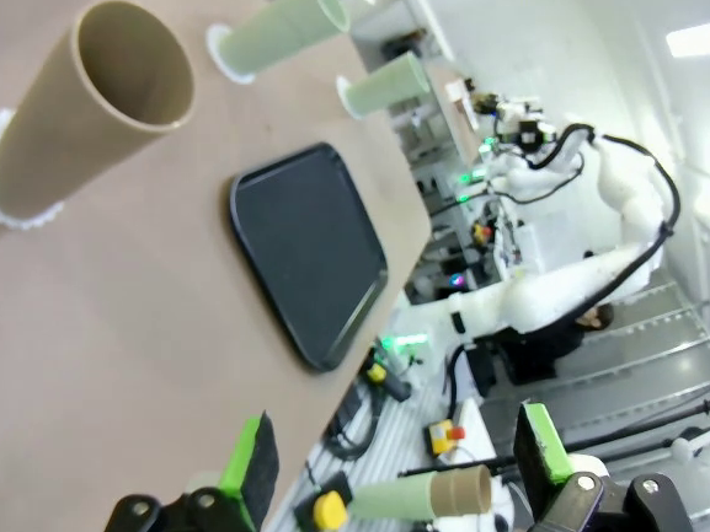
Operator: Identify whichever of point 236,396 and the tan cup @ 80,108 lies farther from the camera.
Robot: Probably point 236,396.
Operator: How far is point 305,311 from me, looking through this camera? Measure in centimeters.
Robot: Somewhere near 55.4 cm.
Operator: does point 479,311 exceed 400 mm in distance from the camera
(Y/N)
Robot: Y
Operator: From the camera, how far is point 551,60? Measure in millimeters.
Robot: It's about 4264 mm away.
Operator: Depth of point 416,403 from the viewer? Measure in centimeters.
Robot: Point 416,403 sits about 112.9 cm away.
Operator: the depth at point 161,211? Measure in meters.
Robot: It's about 0.393 m away.
